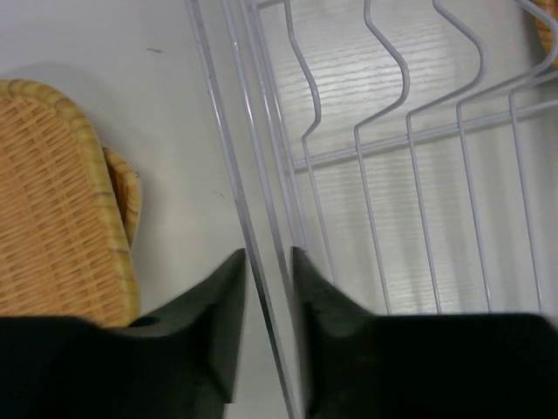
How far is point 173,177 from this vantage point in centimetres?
24.4

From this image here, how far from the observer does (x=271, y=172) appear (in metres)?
0.240

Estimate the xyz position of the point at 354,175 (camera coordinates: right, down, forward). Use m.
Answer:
(0.050, -0.025, 0.235)

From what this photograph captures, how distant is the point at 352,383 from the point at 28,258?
23.7 centimetres

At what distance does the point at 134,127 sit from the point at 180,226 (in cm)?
7.7

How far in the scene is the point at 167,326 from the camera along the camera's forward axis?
0.071 meters

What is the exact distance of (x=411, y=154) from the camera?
23.1 centimetres

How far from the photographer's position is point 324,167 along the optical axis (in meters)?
0.236

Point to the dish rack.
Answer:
(245, 219)

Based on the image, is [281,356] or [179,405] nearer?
[179,405]

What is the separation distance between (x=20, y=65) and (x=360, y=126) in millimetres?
243

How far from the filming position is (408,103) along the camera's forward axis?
0.744 feet

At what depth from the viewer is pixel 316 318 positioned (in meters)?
0.077

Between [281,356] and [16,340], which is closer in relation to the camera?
[16,340]

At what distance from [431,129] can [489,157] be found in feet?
0.141

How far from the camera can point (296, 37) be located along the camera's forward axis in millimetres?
226

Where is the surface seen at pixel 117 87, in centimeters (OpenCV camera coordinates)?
(-11.4, -8.7, 23.9)

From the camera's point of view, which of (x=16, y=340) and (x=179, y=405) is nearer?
(x=16, y=340)
